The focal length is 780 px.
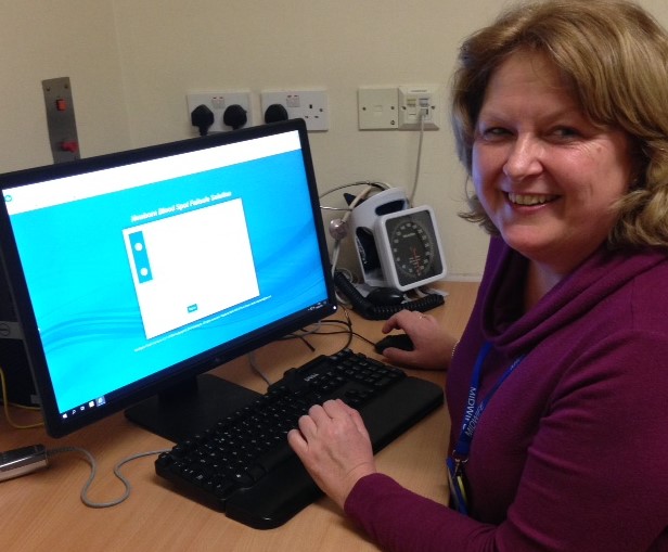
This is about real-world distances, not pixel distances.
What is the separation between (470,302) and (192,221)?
763 millimetres

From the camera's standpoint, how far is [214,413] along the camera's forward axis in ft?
4.14

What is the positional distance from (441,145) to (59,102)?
2.73 ft

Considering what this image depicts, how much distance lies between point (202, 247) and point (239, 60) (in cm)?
74

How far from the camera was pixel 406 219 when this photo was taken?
175cm

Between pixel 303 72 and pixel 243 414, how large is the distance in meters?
0.90

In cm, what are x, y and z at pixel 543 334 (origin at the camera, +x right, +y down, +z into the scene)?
(26, 7, 97)

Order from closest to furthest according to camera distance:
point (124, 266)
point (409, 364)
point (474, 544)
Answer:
point (474, 544)
point (124, 266)
point (409, 364)

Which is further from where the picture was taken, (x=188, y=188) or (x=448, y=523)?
(x=188, y=188)

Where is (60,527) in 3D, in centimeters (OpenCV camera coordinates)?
(-35, 33, 101)

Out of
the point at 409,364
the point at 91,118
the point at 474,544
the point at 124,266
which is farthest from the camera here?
the point at 91,118

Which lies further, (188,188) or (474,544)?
(188,188)

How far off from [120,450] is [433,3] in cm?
112

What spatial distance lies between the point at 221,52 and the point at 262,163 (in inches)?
24.1

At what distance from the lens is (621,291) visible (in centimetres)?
90

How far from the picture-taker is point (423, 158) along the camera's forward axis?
180cm

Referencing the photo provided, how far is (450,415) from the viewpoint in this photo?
48.1 inches

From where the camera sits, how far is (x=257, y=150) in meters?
1.29

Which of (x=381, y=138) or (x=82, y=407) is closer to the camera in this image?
(x=82, y=407)

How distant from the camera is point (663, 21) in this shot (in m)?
1.62

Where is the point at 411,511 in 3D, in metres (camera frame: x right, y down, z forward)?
(0.10, 0.29, 0.97)

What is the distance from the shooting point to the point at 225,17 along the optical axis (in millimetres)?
1779

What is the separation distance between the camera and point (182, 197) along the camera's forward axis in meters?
1.18
